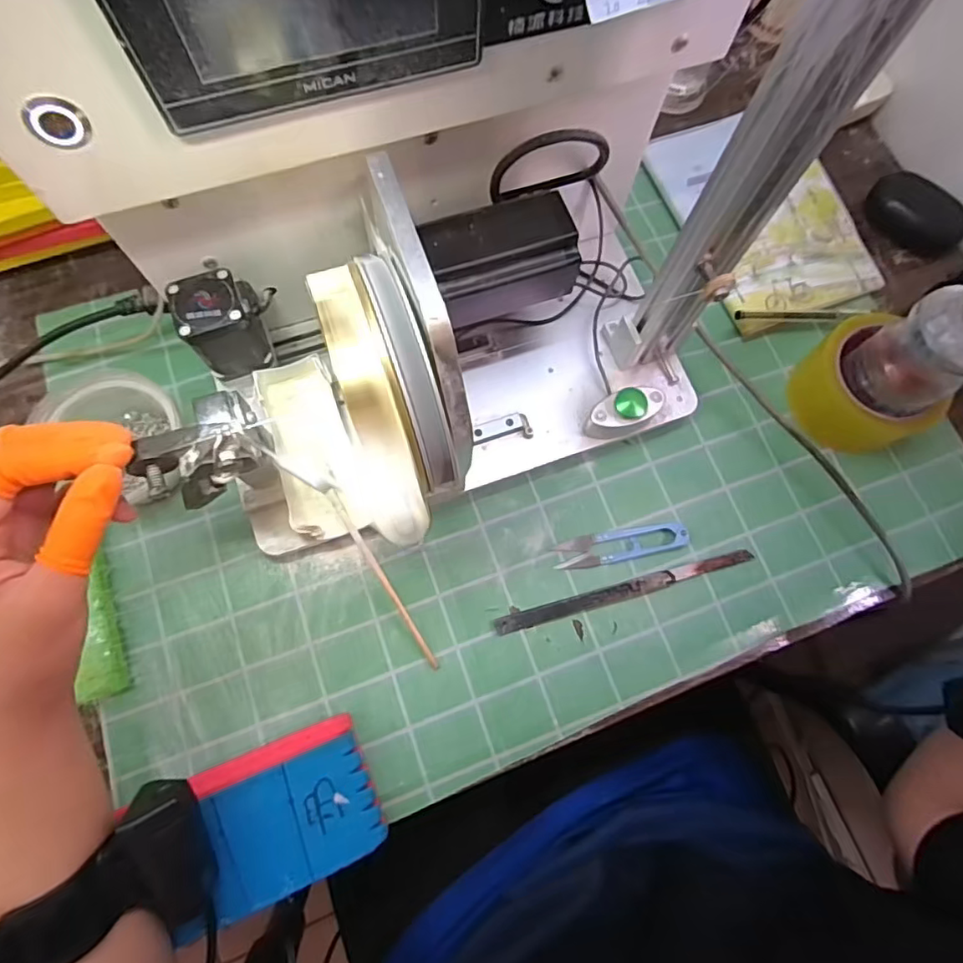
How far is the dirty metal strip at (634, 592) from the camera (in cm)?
40.8
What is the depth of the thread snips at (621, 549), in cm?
41.4
